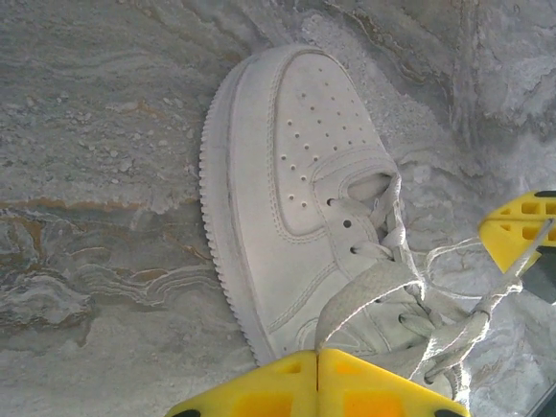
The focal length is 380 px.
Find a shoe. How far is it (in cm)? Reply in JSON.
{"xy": [301, 177], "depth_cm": 17.5}
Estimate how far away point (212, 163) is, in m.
0.195
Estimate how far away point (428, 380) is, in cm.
16.1
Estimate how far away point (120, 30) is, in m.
0.185
